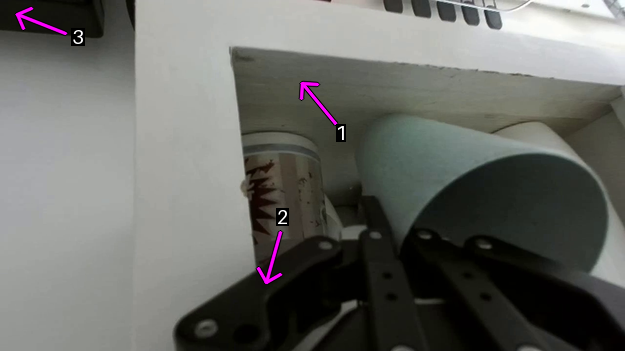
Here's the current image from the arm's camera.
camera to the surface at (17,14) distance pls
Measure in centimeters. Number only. 38.2
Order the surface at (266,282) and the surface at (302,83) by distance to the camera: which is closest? surface at (266,282)
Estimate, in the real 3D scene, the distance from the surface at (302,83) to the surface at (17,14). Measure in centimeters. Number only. 38.1
